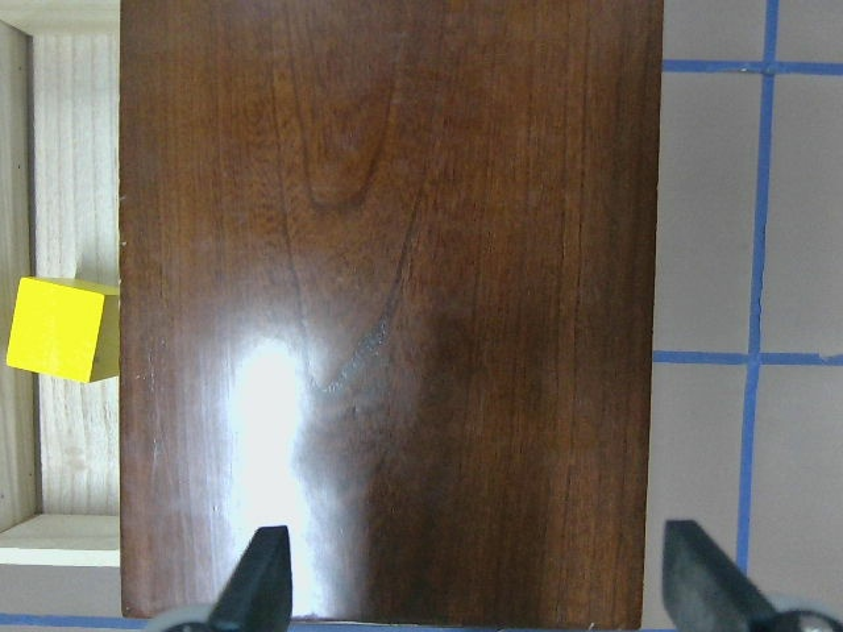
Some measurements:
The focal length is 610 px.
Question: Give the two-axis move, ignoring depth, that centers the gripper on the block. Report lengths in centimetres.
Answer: 20.9 left, 3.6 up

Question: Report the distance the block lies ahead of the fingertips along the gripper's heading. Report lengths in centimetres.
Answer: 17.5

